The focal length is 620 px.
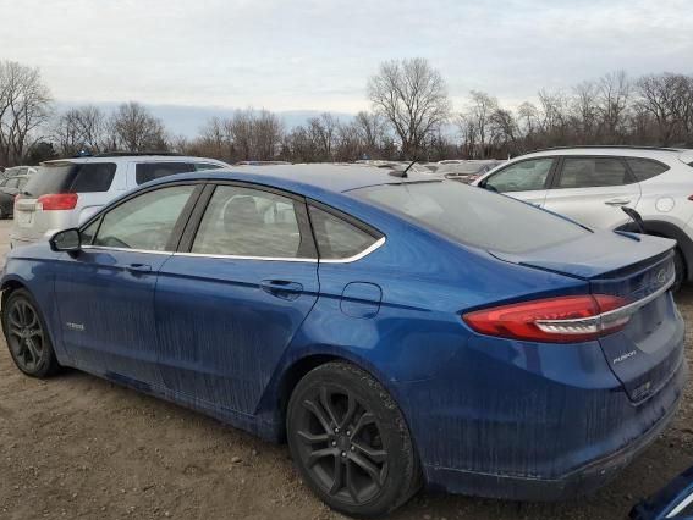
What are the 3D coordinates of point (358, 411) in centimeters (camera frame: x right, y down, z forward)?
(5, 65, 268)

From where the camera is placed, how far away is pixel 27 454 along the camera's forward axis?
3.50 meters

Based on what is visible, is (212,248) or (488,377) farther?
(212,248)

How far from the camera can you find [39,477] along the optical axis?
3253 millimetres

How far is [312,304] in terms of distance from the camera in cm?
275

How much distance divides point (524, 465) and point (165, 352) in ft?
6.62

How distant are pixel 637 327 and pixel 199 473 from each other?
2242 mm

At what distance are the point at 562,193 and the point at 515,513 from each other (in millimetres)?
4899

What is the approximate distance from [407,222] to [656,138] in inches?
3237

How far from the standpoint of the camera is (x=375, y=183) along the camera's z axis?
3.25 m

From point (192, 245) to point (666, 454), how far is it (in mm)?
2739

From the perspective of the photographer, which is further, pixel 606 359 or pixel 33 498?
pixel 33 498

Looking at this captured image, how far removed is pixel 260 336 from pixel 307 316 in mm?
311

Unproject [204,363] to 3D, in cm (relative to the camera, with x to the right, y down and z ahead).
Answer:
(-74, 54, 324)

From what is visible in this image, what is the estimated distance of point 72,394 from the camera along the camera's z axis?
14.0 feet

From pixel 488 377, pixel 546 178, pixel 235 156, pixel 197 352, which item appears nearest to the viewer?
pixel 488 377

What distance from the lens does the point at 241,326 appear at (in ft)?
9.89

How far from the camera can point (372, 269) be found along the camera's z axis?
265cm

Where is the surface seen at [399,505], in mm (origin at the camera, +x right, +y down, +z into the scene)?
(223, 1047, 2661)

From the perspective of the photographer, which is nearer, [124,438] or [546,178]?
[124,438]

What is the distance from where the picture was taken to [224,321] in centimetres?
309

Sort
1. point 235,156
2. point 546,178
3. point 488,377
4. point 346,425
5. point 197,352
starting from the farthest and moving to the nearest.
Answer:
point 235,156, point 546,178, point 197,352, point 346,425, point 488,377

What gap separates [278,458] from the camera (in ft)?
11.1
